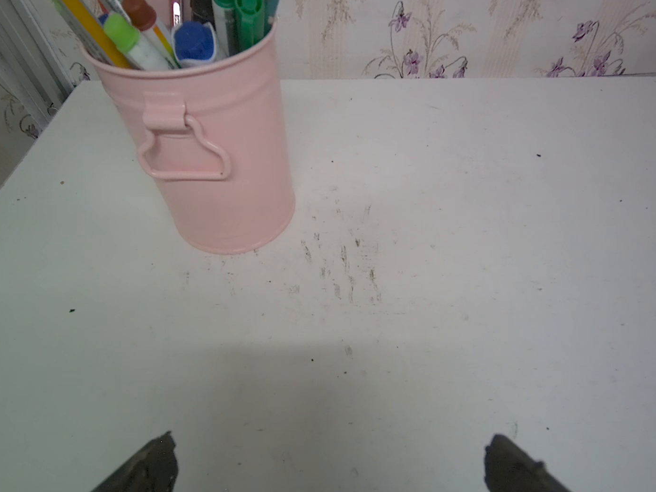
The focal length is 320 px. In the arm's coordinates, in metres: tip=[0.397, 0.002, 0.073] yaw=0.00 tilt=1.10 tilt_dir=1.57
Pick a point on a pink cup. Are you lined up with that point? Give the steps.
Pink cup: at (203, 117)
Where the gripper would land, going straight down: (331, 477)
Gap right in the picture ≈ -0.059 m
Gap up in the picture ≈ 0.128 m
Picture right, in the arm's axes = (cos(yaw), sin(yaw)) = (cos(0.00), sin(0.00)) = (1.000, 0.000)
Picture up, in the arm's axes = (-sin(yaw), cos(yaw)) = (0.000, 1.000)
Move = gap right × picture right + gap up × picture up = -0.059 × (1.000, 0.000) + 0.128 × (0.000, 1.000) = (-0.059, 0.128) m
Target = tip + move = (0.397, 0.002) + (-0.059, 0.128) = (0.338, 0.130) m
Length of the move = √((-0.059)² + 0.128²) = 0.141 m
Lined up (within 0.02 m)? 0.141 ≥ 0.02, so no
